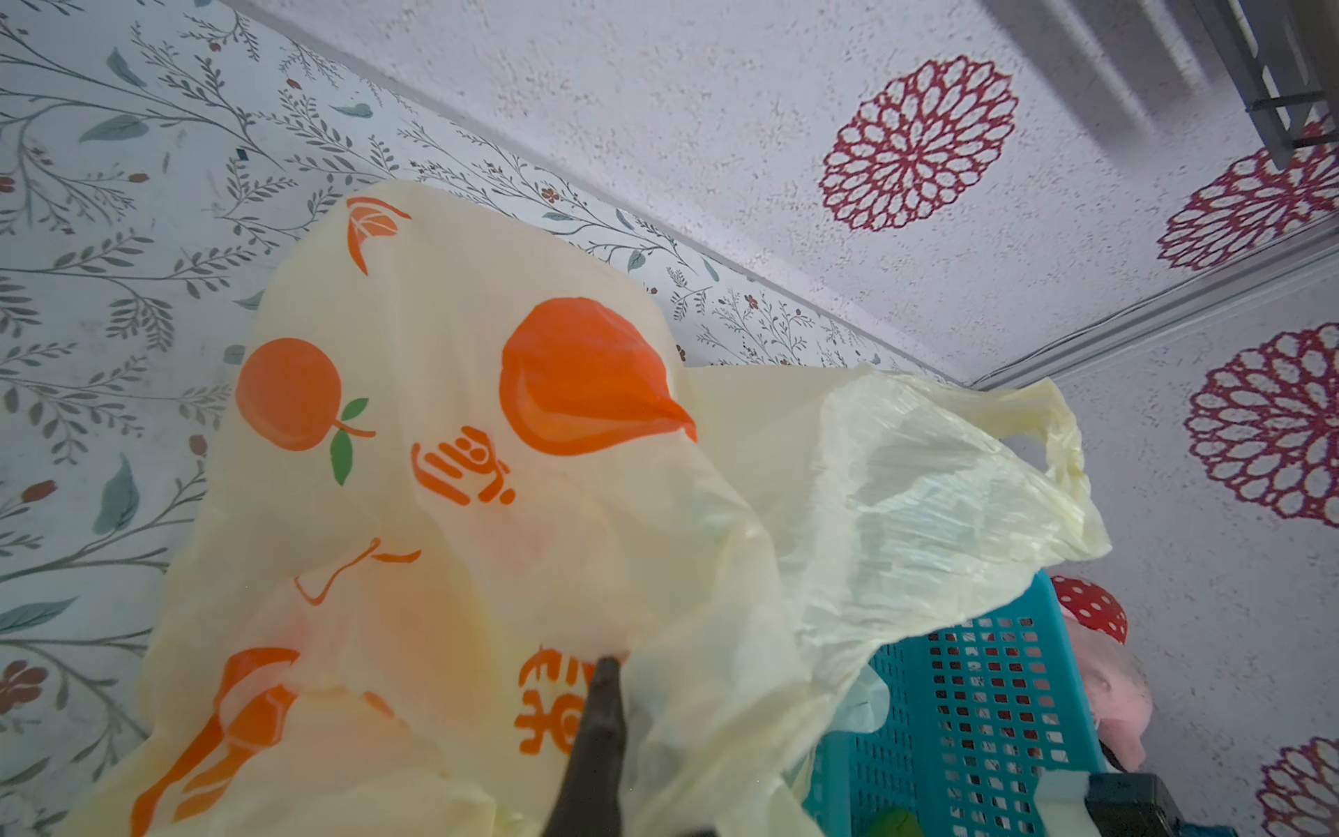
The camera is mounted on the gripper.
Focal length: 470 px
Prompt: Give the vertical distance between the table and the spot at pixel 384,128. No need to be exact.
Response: 0 centimeters.

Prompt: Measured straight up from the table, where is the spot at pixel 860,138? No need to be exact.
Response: 15 centimeters.

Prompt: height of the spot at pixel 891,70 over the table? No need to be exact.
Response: 20 centimeters.

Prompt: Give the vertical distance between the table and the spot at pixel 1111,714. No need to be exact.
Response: 8 centimeters.

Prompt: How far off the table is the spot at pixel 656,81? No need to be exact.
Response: 9 centimeters.

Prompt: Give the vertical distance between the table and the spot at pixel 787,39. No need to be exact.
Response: 17 centimeters.

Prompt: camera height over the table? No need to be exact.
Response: 28 centimeters.

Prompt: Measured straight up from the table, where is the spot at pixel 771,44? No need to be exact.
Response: 16 centimeters.

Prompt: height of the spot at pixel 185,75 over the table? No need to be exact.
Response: 0 centimeters.

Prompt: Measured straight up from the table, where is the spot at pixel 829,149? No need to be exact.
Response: 13 centimeters.

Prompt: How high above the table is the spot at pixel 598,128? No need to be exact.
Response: 3 centimeters.

